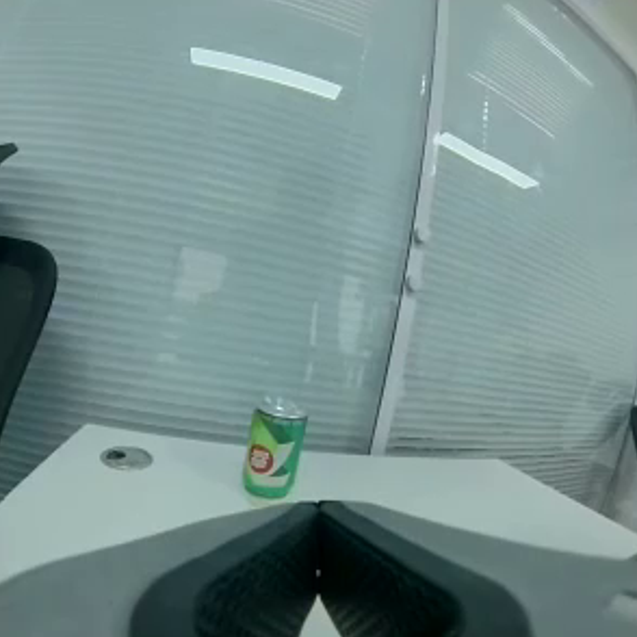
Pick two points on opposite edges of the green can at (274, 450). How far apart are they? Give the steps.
Physical size ≈ 5.9 cm
Edge pixels: (248, 446), (300, 455)
Size in the image = sqrt((300 - 248)^2 + (455 - 446)^2) = 53 px
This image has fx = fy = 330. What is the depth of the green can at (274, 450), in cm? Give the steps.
Distance = focal length * physical size / size in the image = 330 * 5.9 / 53 = 36.7 cm
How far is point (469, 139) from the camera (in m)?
0.624
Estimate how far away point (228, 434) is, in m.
0.563
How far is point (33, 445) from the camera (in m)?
0.465
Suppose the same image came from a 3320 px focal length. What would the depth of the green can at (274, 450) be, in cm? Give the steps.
Distance = focal length * physical size / size in the image = 3320 * 5.9 / 53 = 369.6 cm
